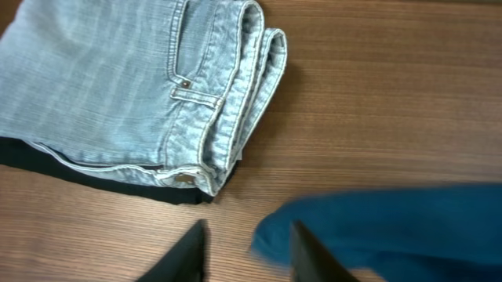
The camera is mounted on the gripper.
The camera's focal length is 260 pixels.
<question>Suppose the image is mirrored so that its top and bottom trade places. Is the blue fabric near x=420, y=234 then on the left or right side?
A. right B. left</question>
<answer>A</answer>
<question>Which way should the gripper drift, left or right, to steer clear of the blue fabric near x=420, y=234?
A. right B. left</question>
<answer>B</answer>
